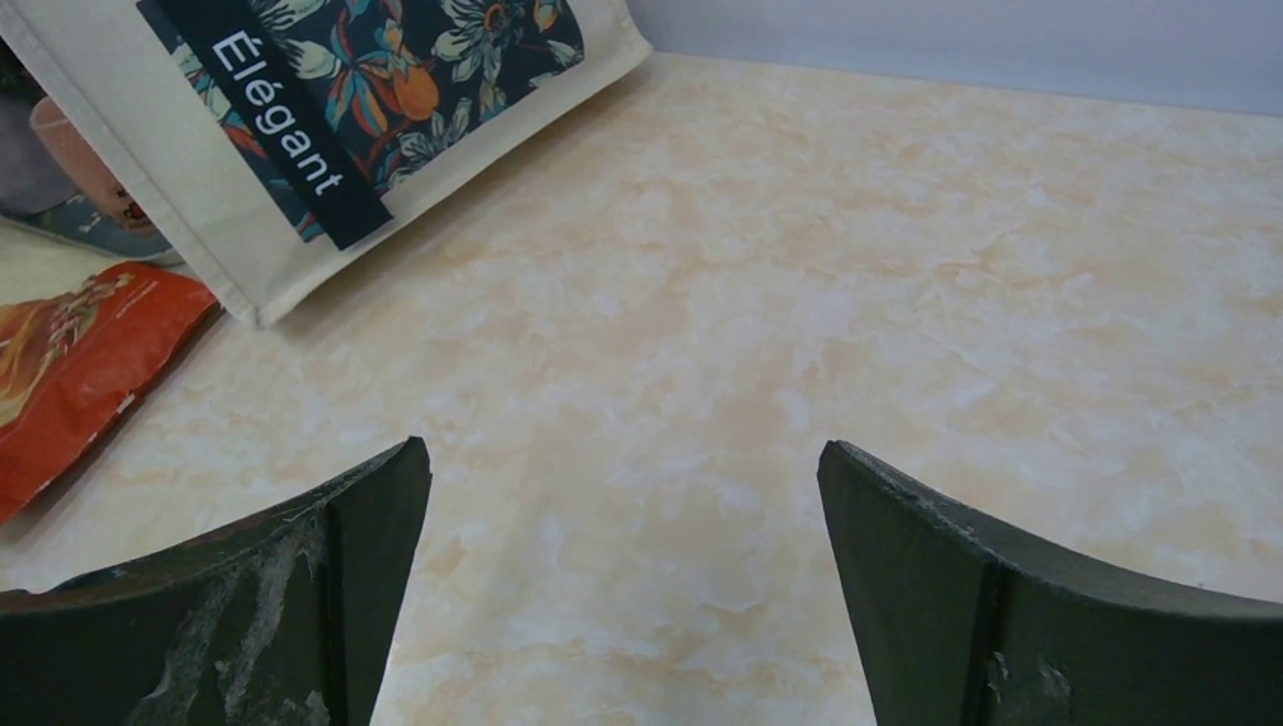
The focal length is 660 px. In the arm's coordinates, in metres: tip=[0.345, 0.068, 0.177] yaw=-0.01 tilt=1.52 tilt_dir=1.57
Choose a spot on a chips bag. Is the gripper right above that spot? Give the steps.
Chips bag: at (91, 341)
Spot straight below the gripper: (684, 647)
Gap right in the picture ~ -0.370 m
Gap up in the picture ~ 0.190 m
Picture right, in the arm's axes = (cos(yaw), sin(yaw)) = (cos(-0.01), sin(-0.01)) = (1.000, -0.010)
Picture up, in the arm's axes = (-sin(yaw), cos(yaw)) = (0.010, 1.000)
Move = gap right * picture right + gap up * picture up = -0.370 * (1.000, -0.010) + 0.190 * (0.010, 1.000) = (-0.368, 0.194) m
Target = tip + move = (0.345, 0.068) + (-0.368, 0.194) = (-0.023, 0.262) m
Distance to move = sqrt((-0.368)**2 + 0.194**2) = 0.416 m
Lined up (within 0.02 m)? 0.416 >= 0.02, so no
